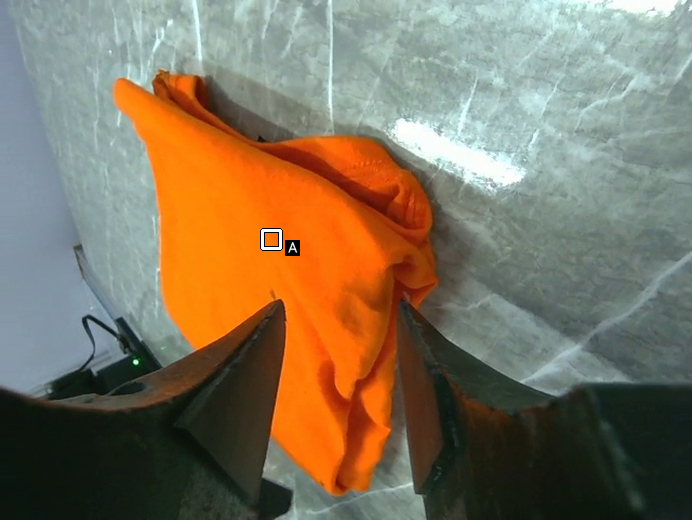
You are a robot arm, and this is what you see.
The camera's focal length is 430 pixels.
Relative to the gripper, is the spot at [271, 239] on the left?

yes

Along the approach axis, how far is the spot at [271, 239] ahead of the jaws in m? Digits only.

0.042

